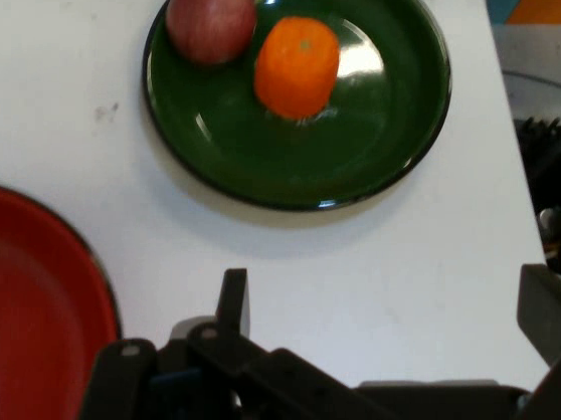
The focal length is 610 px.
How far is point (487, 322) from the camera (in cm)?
40.3
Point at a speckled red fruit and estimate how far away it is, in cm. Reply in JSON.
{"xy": [211, 15], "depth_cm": 43.1}
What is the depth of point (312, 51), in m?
0.428
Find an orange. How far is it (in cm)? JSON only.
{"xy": [299, 60], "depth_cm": 42.6}
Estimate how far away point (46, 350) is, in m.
0.381
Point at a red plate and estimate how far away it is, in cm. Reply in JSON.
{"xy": [32, 311], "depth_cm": 39.1}
